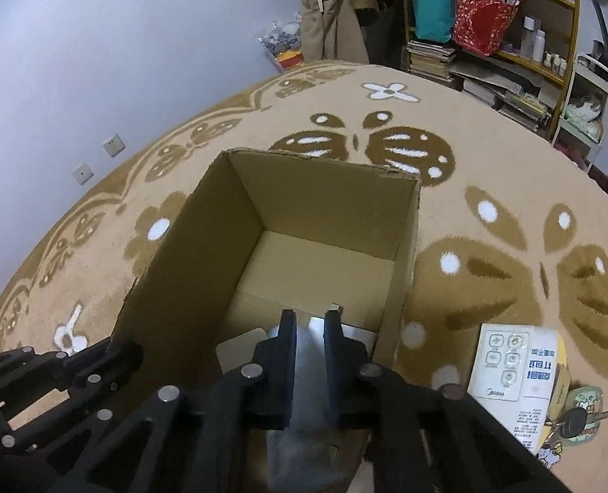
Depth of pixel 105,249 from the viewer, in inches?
I'd estimate 12.3 inches.
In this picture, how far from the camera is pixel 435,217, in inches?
Roughly 9.8 inches from the viewpoint.
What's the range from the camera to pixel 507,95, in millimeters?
685 millimeters, roughly.
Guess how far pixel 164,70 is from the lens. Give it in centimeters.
The camera is 88.7 centimeters from pixel 164,70.
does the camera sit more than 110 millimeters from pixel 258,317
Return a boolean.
True
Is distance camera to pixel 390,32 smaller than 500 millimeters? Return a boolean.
False
